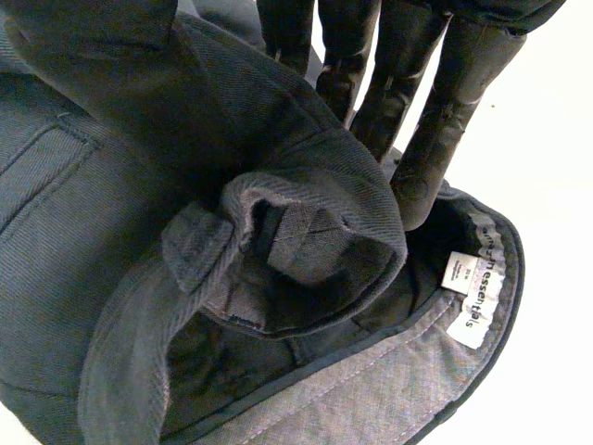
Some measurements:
### what is distance of the surface at (550, 110) to the camera
In centimetres, please.
50.9 centimetres.

### I want to know how far the surface at (535, 199) is from the surface at (584, 124). In centimetres, please.
11.8 centimetres.

### What is the distance between the camera and the surface at (561, 136)? In centimetres, please.
51.1 centimetres.

### Estimate the distance from the camera to the surface at (545, 189). In centimetres, please.
54.0 centimetres.

